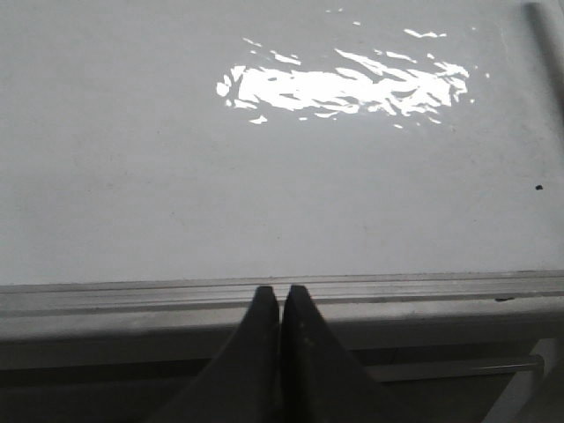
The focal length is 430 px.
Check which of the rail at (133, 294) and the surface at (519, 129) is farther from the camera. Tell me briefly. That's the surface at (519, 129).
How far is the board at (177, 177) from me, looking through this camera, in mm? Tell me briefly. Its depth is about 176 millimetres.
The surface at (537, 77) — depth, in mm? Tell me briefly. The camera is 212 millimetres from the surface at (537, 77).
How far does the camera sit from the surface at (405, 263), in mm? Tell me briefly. 184 millimetres from the camera.
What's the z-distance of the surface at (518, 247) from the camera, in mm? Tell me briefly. I'd say 193 millimetres.
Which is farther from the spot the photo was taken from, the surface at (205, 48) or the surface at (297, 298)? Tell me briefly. The surface at (205, 48) is further.
